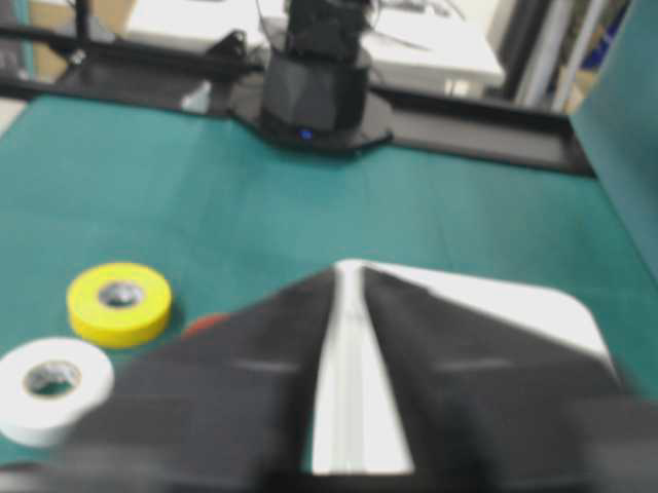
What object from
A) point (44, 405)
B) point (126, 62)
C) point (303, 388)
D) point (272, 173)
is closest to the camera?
point (303, 388)

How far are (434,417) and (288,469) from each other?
0.018 metres

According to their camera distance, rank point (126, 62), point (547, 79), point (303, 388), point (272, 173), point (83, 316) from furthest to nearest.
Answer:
point (547, 79) → point (126, 62) → point (272, 173) → point (83, 316) → point (303, 388)

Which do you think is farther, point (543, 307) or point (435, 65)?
point (435, 65)

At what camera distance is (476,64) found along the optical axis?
1.490 meters

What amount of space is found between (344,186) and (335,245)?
0.119 metres

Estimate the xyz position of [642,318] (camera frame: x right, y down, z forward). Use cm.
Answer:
(29.7, 5.8, 62.3)

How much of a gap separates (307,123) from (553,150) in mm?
348

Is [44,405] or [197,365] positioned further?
[44,405]

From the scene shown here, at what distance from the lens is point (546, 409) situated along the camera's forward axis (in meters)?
0.077

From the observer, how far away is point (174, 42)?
1321 mm

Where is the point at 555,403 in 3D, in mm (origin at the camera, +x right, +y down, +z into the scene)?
(27, 17, 78)

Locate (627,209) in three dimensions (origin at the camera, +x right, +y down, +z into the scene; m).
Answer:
(0.345, -0.054, 0.761)

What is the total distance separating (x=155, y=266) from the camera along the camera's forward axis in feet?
1.869

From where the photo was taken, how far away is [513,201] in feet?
2.527

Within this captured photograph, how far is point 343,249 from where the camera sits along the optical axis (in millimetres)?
636

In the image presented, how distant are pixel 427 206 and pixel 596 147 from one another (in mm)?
278

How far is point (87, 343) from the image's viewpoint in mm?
487

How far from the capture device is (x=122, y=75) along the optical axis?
871mm

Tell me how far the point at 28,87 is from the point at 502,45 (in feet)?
7.751

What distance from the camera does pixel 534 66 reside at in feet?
8.843

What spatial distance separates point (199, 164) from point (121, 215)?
0.128 metres

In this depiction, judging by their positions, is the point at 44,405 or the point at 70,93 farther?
the point at 70,93
